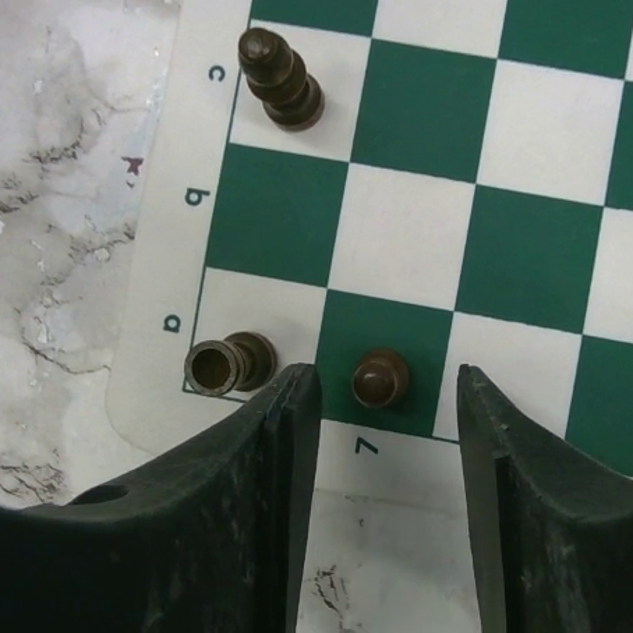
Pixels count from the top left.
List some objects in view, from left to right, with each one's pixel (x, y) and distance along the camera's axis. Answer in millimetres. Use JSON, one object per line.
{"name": "brown chess piece", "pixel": [241, 361], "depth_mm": 152}
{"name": "brown chess piece", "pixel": [275, 73], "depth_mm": 144}
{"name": "brown chess piece", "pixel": [381, 379], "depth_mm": 150}

